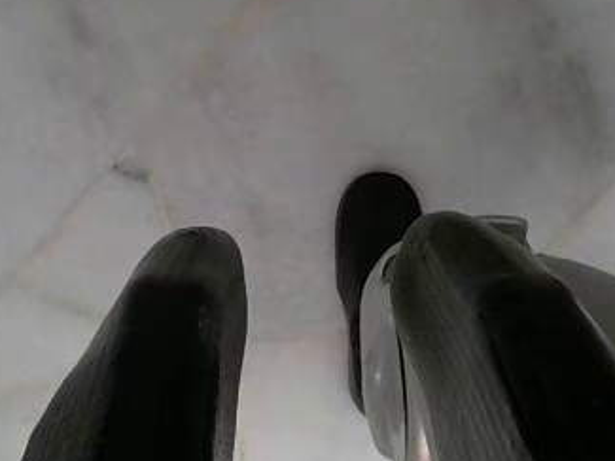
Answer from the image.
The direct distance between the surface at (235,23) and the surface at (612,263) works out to 364 mm.
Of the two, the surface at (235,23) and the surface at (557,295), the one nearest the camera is the surface at (557,295).
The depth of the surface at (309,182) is 641 mm.
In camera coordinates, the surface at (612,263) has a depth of 640 mm.
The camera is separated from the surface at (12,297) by 658 mm.
